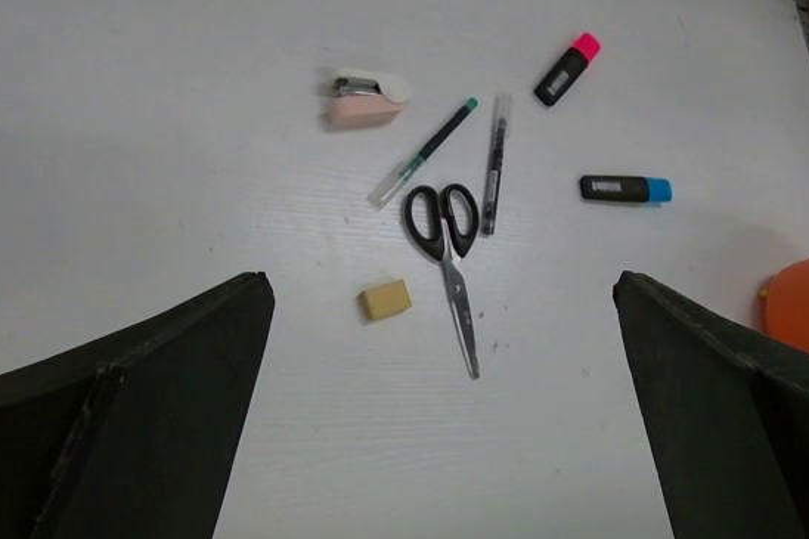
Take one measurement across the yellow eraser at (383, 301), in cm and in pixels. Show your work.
Physical size ~ 3.5 cm
Edge pixels: (363, 308), (408, 293)
Size in the image = sqrt((408 - 363)**2 + (308 - 293)**2) = 47 px
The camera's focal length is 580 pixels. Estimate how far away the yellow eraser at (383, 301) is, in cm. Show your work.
Distance from the camera = focal length * physical size / size in the image = 580 * 3.5 / 47 = 43.2 cm
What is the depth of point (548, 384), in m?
0.472
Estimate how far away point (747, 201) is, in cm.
66.2
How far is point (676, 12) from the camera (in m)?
0.711
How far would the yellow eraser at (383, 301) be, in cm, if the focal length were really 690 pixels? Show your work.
Distance from the camera = focal length * physical size / size in the image = 690 * 3.5 / 47 = 51.4 cm
